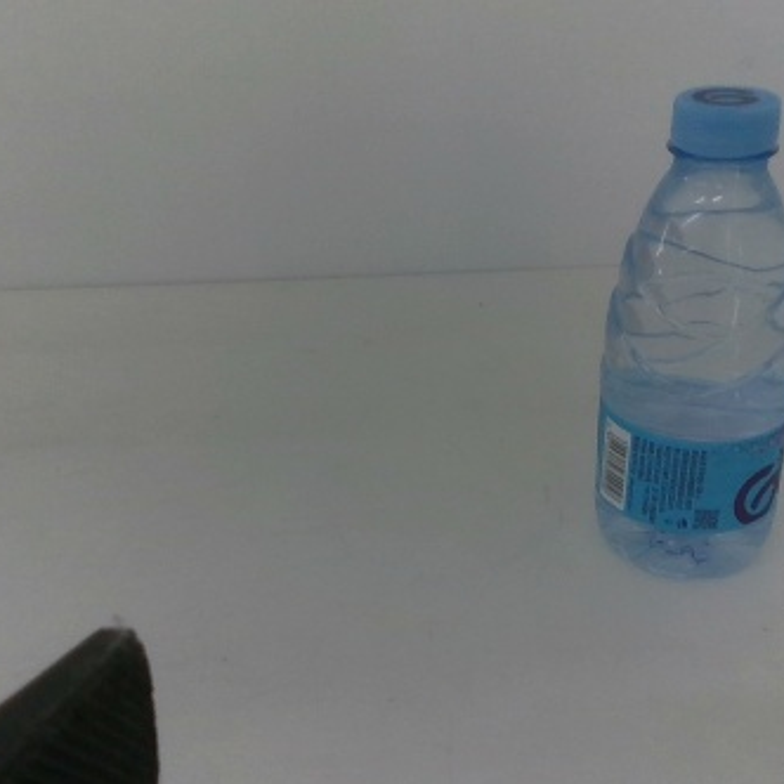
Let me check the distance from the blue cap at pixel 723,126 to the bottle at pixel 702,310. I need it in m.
approx. 0.058 meters
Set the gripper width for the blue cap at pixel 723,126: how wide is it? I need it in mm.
approx. 30 millimeters
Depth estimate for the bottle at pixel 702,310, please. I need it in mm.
approx. 338 millimeters
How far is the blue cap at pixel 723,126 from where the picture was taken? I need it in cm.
approx. 30.9 centimeters
